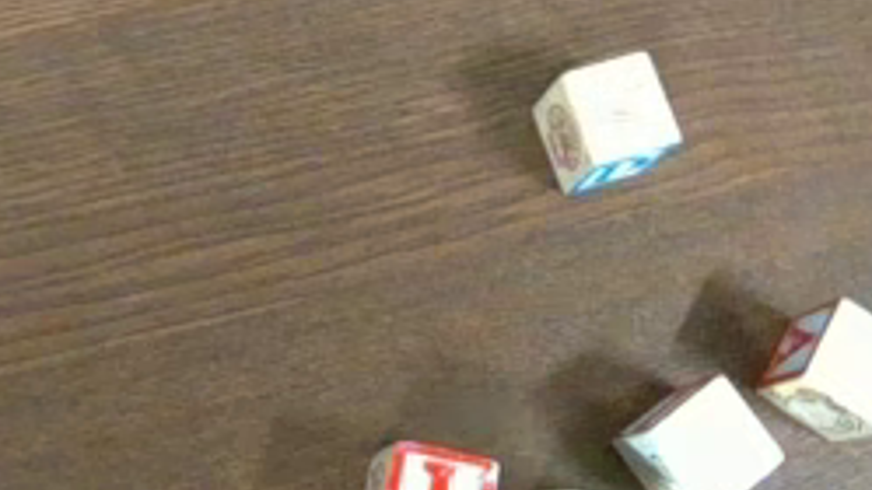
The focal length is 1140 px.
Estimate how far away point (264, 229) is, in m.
0.354
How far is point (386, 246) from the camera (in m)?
0.358
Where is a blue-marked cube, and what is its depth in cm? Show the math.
Location: (604, 120)
Edges: (545, 144), (666, 98)
Size in the image = √((666 − 545)² + (144 − 98)²) = 129 px
Actual size ≈ 3.9 cm
Depth = focal length × actual size / size in the image = 1140 × 3.9 / 129 = 34.5 cm
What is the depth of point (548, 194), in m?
0.370
